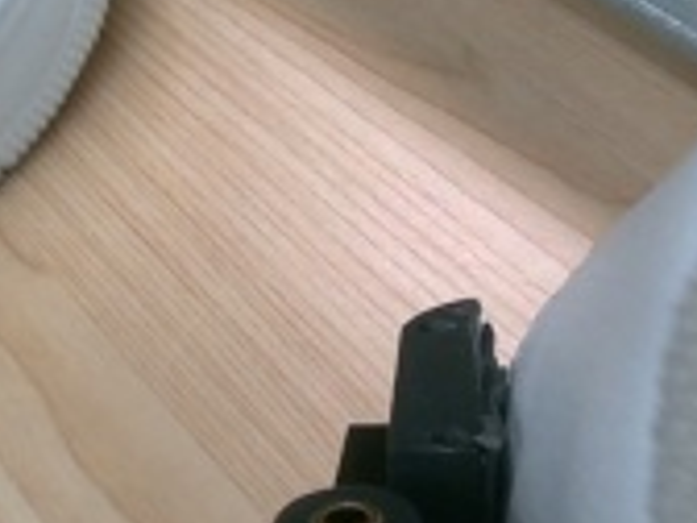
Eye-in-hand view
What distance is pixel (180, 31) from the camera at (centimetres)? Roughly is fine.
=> 22 cm
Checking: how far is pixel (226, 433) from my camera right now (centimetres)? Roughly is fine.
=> 18 cm
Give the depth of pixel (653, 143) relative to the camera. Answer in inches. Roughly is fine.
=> 7 in
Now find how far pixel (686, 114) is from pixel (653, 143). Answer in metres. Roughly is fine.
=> 0.01 m
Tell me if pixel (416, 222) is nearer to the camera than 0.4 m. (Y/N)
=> Y
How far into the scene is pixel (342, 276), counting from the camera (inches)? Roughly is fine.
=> 7 in
